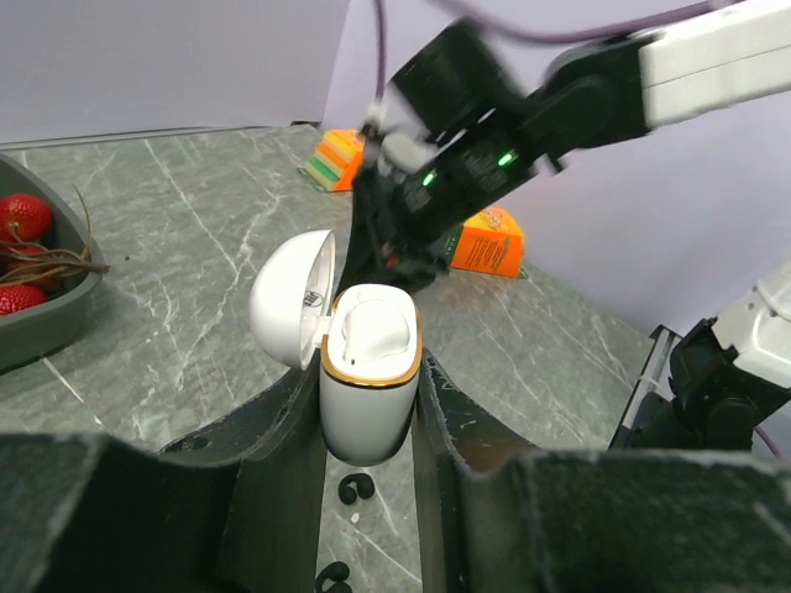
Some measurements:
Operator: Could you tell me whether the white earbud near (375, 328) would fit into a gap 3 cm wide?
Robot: yes
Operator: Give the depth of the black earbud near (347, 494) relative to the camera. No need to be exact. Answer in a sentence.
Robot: I'd estimate 35 cm.
